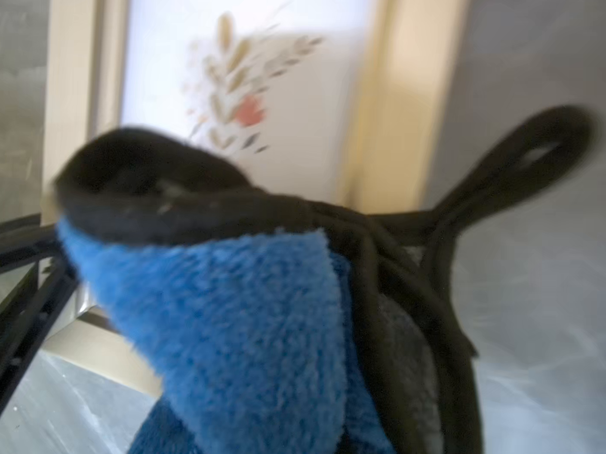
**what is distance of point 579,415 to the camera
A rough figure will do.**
4 inches

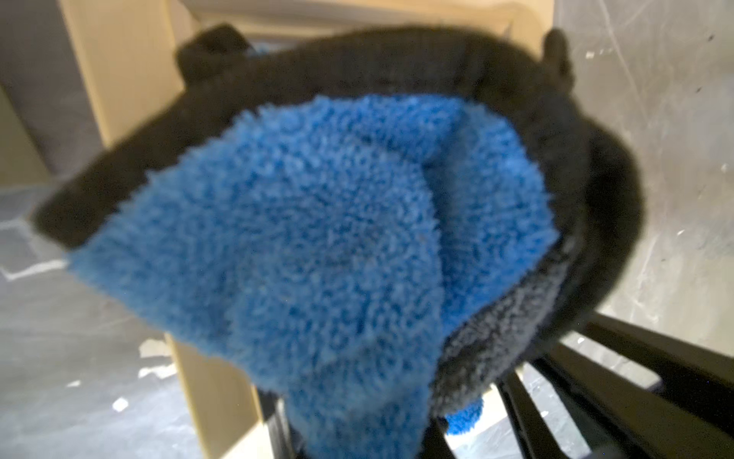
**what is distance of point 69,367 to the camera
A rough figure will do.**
3 inches

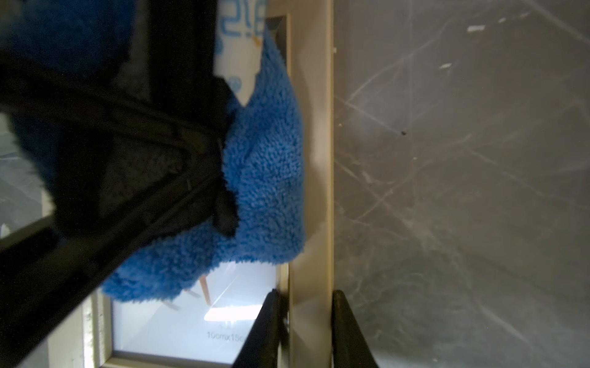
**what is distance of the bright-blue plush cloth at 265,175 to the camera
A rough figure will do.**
3 inches

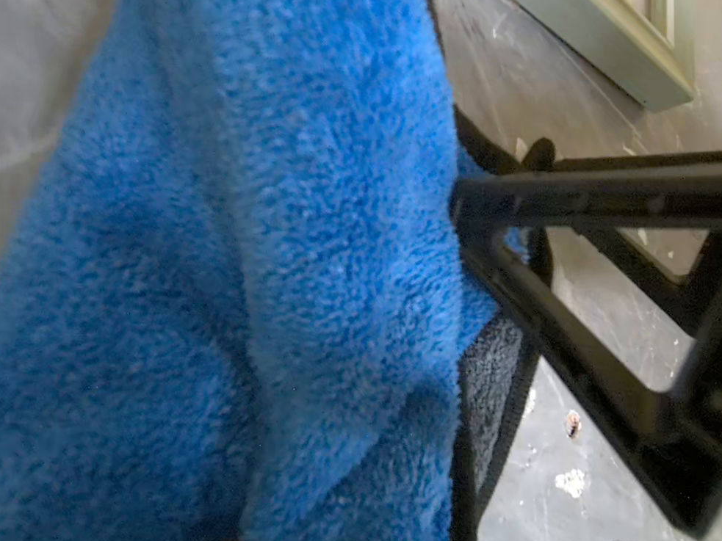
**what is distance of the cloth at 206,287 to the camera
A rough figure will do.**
4 inches

